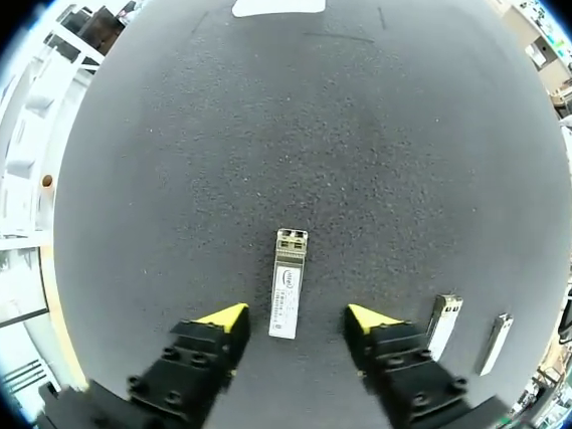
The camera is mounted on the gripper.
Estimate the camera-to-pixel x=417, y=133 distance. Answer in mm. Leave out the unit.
101

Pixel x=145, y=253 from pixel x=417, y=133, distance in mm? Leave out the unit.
186

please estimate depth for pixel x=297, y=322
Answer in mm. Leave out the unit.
102

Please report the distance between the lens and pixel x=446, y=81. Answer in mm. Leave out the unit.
100

